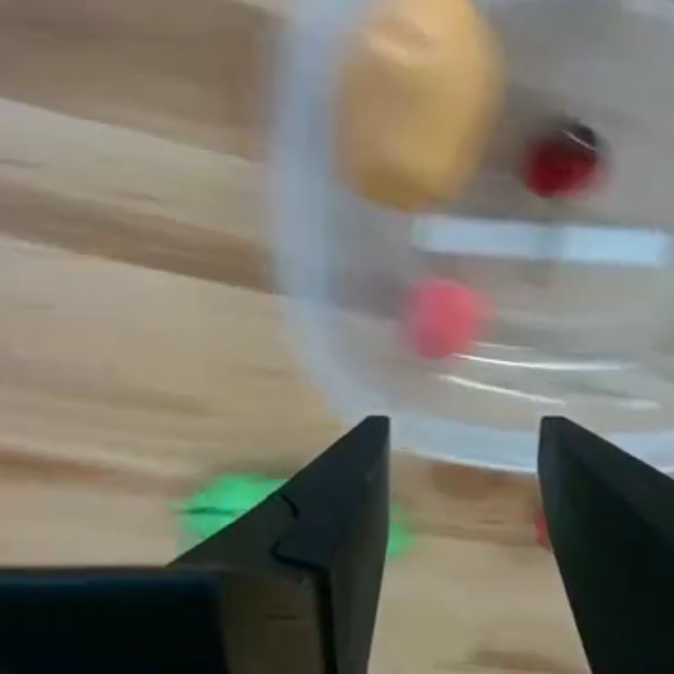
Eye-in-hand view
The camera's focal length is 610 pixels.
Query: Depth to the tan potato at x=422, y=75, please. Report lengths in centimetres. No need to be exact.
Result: Approx. 15 cm.
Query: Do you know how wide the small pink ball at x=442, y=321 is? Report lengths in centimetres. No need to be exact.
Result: Approx. 3 cm.
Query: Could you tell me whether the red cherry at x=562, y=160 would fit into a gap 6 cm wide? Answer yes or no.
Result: Yes.
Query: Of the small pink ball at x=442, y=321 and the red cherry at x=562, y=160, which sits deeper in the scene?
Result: The small pink ball.
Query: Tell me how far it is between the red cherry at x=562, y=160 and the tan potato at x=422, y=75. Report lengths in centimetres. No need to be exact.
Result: Approx. 6 cm.
